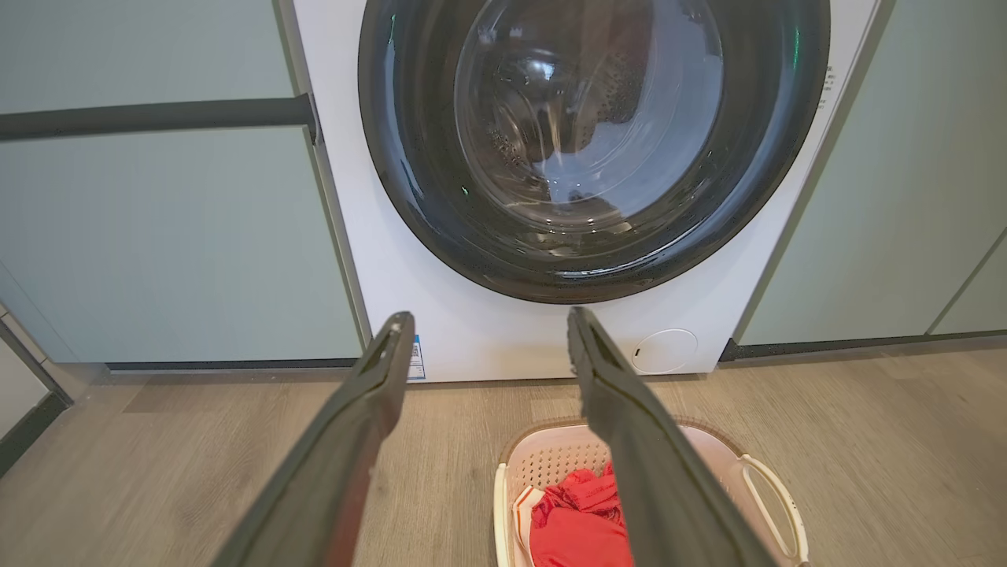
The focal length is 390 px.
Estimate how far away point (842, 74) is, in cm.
42.1
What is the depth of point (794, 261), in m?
0.58
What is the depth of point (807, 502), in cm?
54.3
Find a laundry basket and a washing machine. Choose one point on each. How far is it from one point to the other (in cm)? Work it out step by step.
Laundry basket: pixel (557, 447), depth ≈ 50.1 cm
Washing machine: pixel (571, 140), depth ≈ 46.8 cm
Difference in the image plane ≈ 38.8 cm
Depth difference = 50.1 - 46.8 = 3.3 cm
Straight-line distance = sqrt(difference in the image plane^2 + depth difference^2) = sqrt(38.8^2 + 3.3^2) = 38.9 cm
